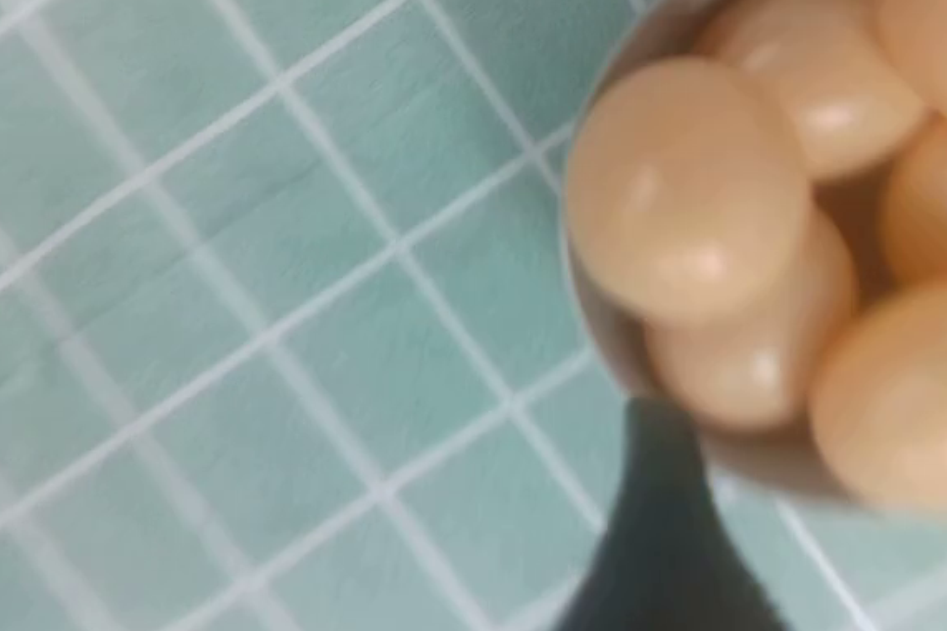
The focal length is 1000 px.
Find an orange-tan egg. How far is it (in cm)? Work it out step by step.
Pixel: (924, 398)
Opposite edges: (927, 285), (927, 509)
Size in pixels = 509 - 285 = 224 px
Physical size ≈ 4.0 cm
Depth = focal length · physical size / size in pixels = 1000 · 4.0 / 224 = 17.9 cm
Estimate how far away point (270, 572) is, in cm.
25.0
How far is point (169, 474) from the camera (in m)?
0.248
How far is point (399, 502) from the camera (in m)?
0.247
